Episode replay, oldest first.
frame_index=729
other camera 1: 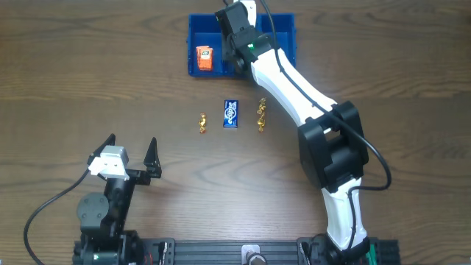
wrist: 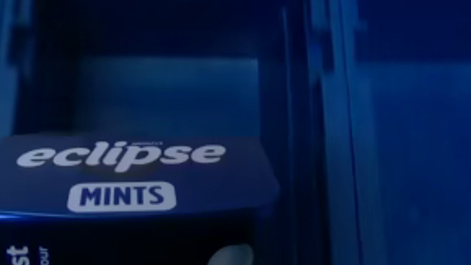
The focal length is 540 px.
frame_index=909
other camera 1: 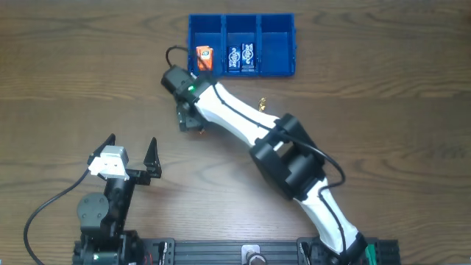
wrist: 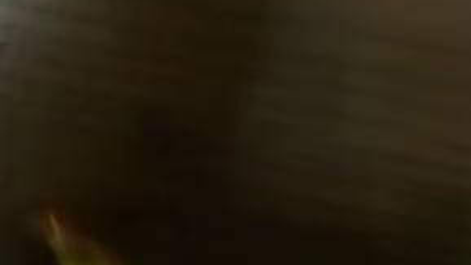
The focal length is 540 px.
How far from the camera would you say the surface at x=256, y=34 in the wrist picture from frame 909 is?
94mm

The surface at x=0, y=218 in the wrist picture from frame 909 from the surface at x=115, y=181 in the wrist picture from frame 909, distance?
22mm

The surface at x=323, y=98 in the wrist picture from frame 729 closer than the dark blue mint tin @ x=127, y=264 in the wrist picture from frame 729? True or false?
false

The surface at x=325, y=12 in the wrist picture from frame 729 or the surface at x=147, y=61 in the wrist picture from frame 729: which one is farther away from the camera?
the surface at x=147, y=61 in the wrist picture from frame 729

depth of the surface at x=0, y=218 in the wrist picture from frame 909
93mm

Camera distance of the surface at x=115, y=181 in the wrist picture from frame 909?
96mm

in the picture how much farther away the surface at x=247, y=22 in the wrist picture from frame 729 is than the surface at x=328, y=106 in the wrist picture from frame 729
51mm

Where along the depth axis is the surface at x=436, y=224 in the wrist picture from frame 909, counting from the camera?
111mm

